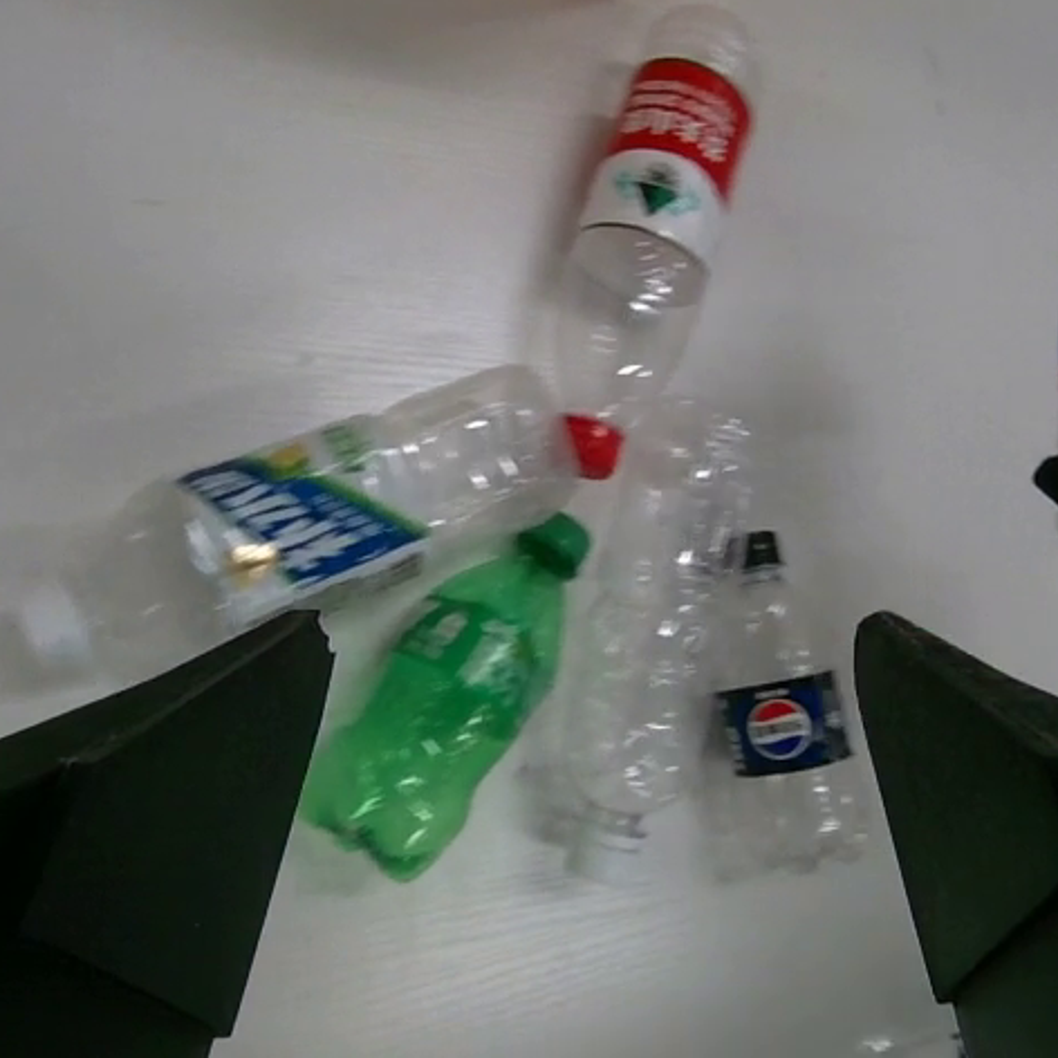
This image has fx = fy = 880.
| the dark label near (x=783, y=722)_width | 0.05 meters |
| depth to the red-labelled bottle | 0.38 meters |
